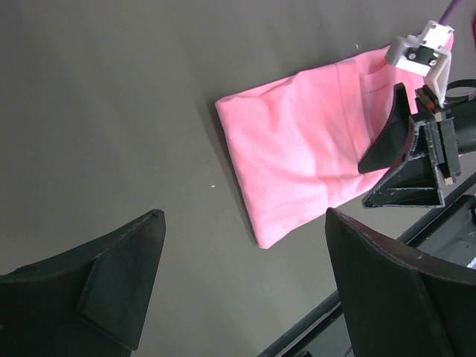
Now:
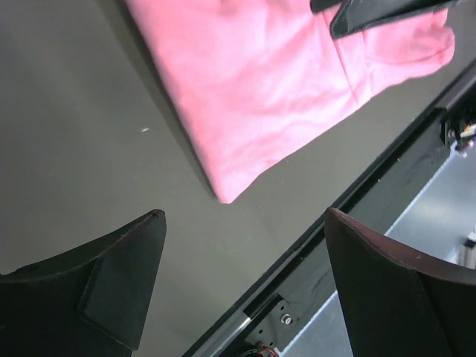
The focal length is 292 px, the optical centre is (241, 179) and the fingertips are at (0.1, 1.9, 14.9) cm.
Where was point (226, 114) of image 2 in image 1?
[271, 179]
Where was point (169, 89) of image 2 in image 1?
[233, 160]
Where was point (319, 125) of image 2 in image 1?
[342, 196]
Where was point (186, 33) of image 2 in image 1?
[249, 128]
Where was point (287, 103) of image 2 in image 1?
[319, 177]
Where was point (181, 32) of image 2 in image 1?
[246, 127]
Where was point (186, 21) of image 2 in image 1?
[249, 121]
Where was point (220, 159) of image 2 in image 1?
[263, 210]
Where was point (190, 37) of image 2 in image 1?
[251, 131]
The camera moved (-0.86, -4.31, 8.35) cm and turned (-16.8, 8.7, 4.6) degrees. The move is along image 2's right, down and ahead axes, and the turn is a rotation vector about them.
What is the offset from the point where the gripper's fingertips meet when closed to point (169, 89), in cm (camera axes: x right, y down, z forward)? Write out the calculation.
Same point in image 1: (233, 160)
Lens distortion: small
With the camera's turn undone = (233, 160) rotated by (16.8, -8.7, -4.6) degrees = (180, 71)
Parallax in y = 71 - 89 = -18 px
Pixels from centre = 71 - 179 = -108 px
Depth = (focal length * move down - pixels from centre * move ahead) / parallax = (292 * (-4.31) - (-108) * 8.35) / (-18) = (-1258.52 - (-901.8)) / (-18) = -356.72 / (-18) = 19.8 cm
Right of the camera = (x - centre x) * depth / focal length = (169 - 241) * 19.8 / 292 = -4.9 cm
Down from the camera = (y - centre y) * depth / focal length = (89 - 179) * 19.8 / 292 = -6.1 cm
From the fingertips = (right, down, depth) - fingertips = (-4.9, -6.1, 19.8) - (0.1, 1.9, 14.9) = (-5.0, -8.0, 4.9) cm
Between the fingers? no
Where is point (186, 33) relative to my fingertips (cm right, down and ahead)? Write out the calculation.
Same point in image 1: (249, 128)
Lens distortion: small
With the camera's turn undone = (249, 128) rotated by (16.8, -8.7, -4.6) degrees = (194, 32)
Parallax in x = 194 - 186 = 8 px, too small to triangulate
Depth: about 18.6 cm
Right of the camera = (x - centre x) * depth / focal length = (186 - 241) * 18.6 / 292 = -3.5 cm
Down from the camera = (y - centre y) * depth / focal length = (33 - 179) * 18.6 / 292 = -9.3 cm
From the fingertips = (right, down, depth) - fingertips = (-3.5, -9.3, 18.6) - (0.1, 1.9, 14.9) = (-3.6, -11.2, 3.7) cm
Between the fingers? no
